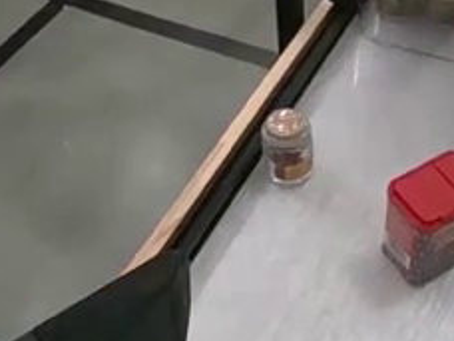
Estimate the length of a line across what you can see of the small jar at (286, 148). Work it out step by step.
Physical span ≈ 6.6 cm
Edge pixels: (286, 108), (286, 184)
Span in pixels = 184 - 108 = 76 px
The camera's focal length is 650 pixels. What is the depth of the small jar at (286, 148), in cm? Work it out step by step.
Depth = focal length * physical span / span in pixels = 650 * 6.6 / 76 = 56.4 cm
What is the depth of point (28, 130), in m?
1.803
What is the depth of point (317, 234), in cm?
52.1
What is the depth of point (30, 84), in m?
1.921
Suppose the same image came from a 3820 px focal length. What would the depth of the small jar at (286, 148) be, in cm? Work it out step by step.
Depth = focal length * physical span / span in pixels = 3820 * 6.6 / 76 = 331.7 cm
